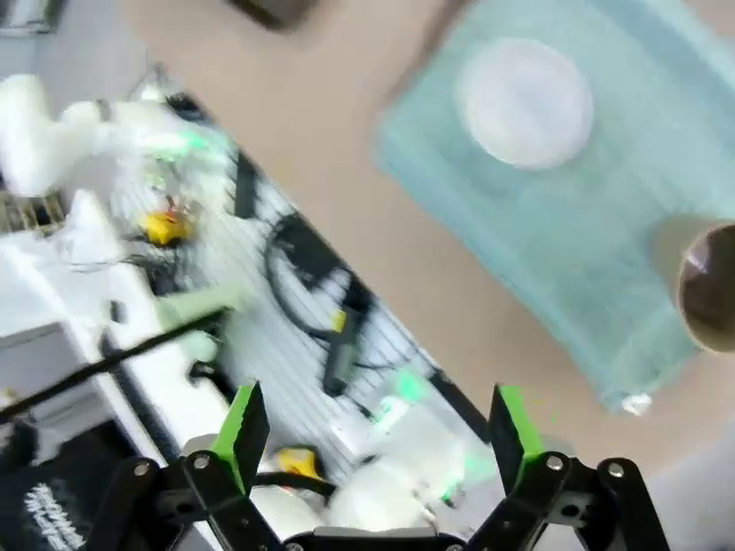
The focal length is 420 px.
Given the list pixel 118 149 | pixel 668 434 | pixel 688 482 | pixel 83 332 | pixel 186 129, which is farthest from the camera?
pixel 83 332

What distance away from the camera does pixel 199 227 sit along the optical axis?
0.832 metres

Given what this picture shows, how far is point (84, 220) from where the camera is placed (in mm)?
978

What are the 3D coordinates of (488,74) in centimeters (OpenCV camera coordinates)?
(10.3, -18.8, 32.6)

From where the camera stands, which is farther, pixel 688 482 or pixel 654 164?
pixel 688 482

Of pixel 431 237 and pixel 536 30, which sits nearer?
pixel 536 30

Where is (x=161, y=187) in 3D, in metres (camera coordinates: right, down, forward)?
(-0.440, -0.206, 0.777)

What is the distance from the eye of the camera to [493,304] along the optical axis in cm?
43.6

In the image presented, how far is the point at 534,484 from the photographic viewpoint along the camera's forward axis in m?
0.088

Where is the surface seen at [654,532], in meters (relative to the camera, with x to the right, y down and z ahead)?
(0.062, 0.054, 0.065)

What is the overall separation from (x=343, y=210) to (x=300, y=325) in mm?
321

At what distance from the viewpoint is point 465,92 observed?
33.9 centimetres

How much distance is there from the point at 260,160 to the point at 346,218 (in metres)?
0.155

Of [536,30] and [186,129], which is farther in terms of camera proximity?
[186,129]

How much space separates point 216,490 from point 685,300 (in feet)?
1.389

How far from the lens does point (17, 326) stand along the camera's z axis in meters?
0.619

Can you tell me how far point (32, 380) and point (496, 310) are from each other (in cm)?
311.5

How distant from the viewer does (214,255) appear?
0.828 metres

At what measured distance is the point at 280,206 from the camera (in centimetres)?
71.8

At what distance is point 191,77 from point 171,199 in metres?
0.308

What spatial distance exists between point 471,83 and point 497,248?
16.0 cm

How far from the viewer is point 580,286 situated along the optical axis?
37.3 cm

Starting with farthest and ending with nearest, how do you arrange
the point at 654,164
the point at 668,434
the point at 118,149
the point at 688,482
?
the point at 688,482
the point at 118,149
the point at 668,434
the point at 654,164
